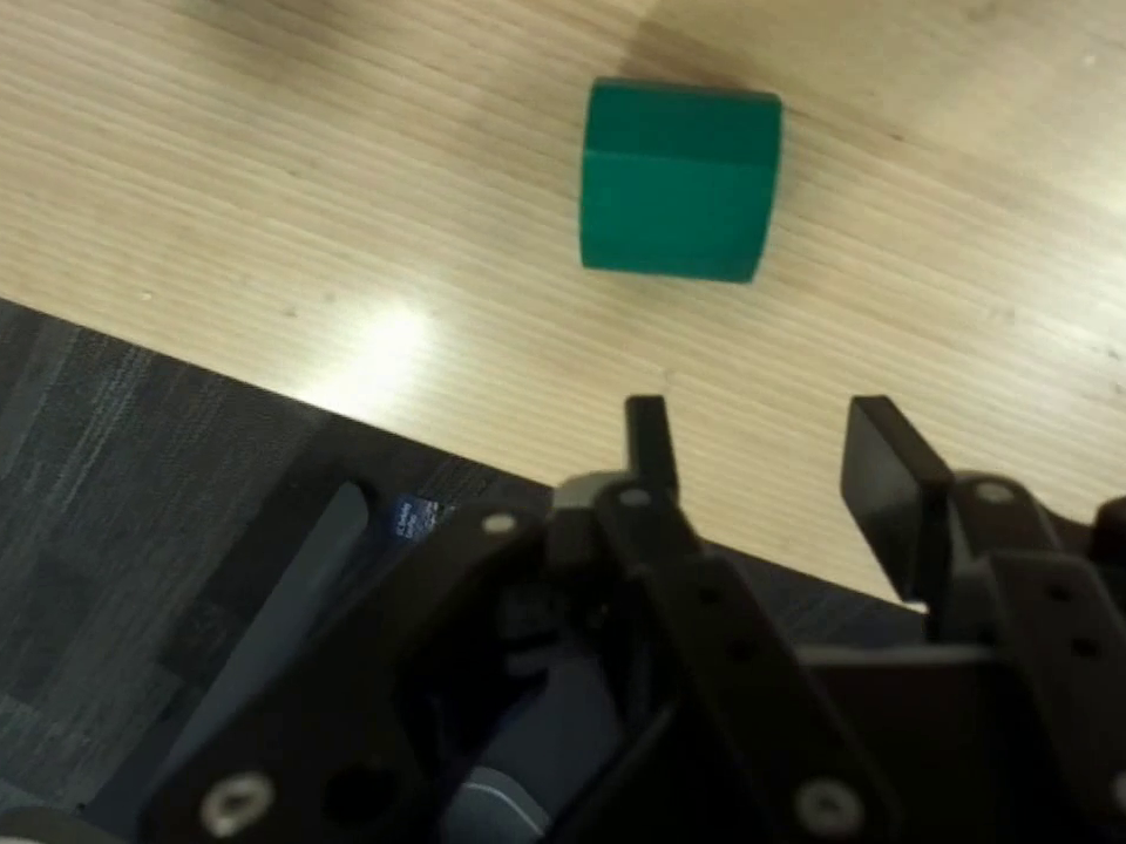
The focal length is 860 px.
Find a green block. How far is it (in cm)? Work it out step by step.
Position in the image: (680, 181)
Edge pixels: (581, 170), (775, 191)
Apparent size = √((775 - 581)² + (191 - 170)²) = 195 px
Real size ≈ 3.7 cm
Distance = focal length × real size / apparent size = 860 × 3.7 / 195 = 16.3 cm
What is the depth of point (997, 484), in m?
0.129
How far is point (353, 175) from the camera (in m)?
0.208
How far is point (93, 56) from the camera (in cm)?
20.0
